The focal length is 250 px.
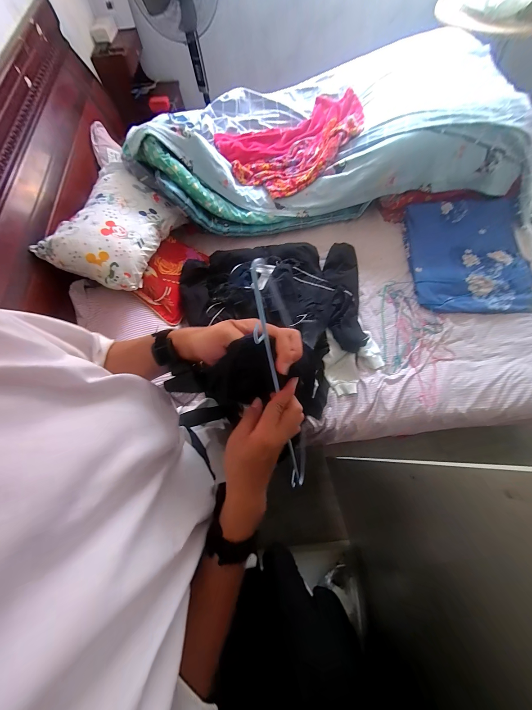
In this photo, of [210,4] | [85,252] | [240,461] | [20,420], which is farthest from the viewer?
[210,4]

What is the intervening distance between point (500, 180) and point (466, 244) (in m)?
0.31

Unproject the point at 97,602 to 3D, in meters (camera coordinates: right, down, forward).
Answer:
(-0.117, 0.172, 0.177)

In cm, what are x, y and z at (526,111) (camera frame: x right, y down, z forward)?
(116.6, -109.0, 113.7)

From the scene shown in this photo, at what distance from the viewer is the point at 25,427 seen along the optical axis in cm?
19.1

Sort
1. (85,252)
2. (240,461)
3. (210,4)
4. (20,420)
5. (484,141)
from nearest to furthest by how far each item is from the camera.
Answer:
1. (20,420)
2. (240,461)
3. (85,252)
4. (484,141)
5. (210,4)

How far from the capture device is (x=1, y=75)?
37.45 inches

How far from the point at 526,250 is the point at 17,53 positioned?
2.39 metres

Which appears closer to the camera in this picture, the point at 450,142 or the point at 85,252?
the point at 85,252

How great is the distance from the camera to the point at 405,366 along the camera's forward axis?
1.11m

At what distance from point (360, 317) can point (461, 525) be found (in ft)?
3.11

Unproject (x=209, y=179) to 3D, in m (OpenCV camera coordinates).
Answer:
(-0.270, -0.830, 1.202)

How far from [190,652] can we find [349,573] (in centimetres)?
109.6

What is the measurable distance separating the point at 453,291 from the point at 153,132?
1.48 m

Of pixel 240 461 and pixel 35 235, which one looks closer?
pixel 240 461

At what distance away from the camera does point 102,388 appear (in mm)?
265

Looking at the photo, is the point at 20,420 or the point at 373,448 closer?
the point at 20,420

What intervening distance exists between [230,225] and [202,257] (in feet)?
0.73

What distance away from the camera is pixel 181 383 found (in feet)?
1.22

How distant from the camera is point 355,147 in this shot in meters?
1.28

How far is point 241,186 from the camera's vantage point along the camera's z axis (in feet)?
4.24

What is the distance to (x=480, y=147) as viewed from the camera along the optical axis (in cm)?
114.3

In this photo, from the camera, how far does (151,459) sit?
0.926 ft
